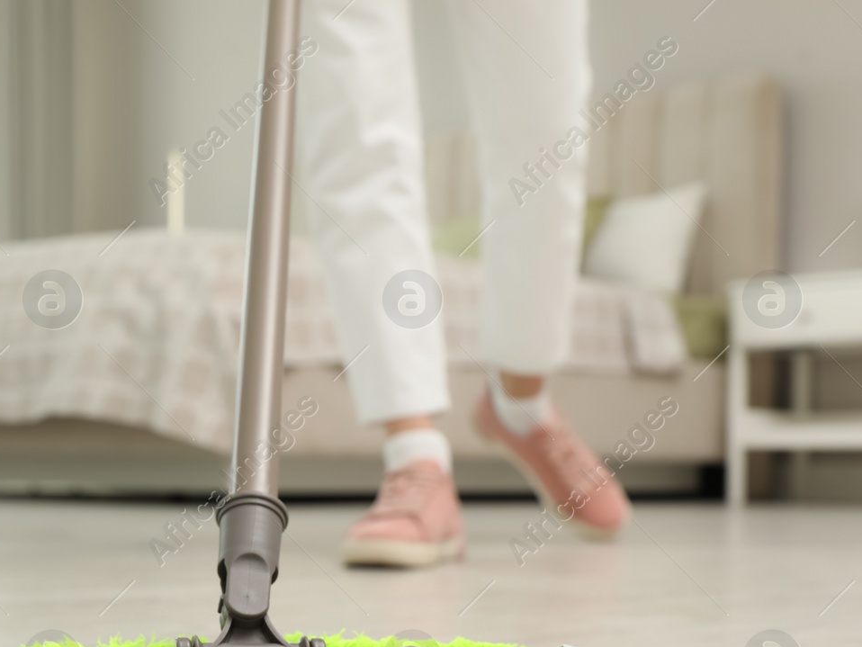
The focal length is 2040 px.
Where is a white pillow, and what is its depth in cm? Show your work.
Pixel: (648, 239)
Opposite edges: (595, 276), (707, 194)
Span in the image = sqrt((707 - 595)^2 + (276 - 194)^2) = 139 px
True span: about 32.1 cm
Distance = focal length * true span / span in the image = 2040 * 32.1 / 139 = 471.1 cm
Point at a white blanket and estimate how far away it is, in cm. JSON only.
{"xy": [105, 353], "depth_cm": 364.2}
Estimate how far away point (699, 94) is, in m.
4.777
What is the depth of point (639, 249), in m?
4.705
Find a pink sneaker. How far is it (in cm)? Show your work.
Pixel: (561, 472)
Opposite edges: (478, 402), (622, 525)
Span in the image = sqrt((622 - 478)^2 + (525 - 402)^2) = 189 px
True span: about 25.2 cm
Distance = focal length * true span / span in the image = 2040 * 25.2 / 189 = 272.0 cm
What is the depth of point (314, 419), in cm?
368.0
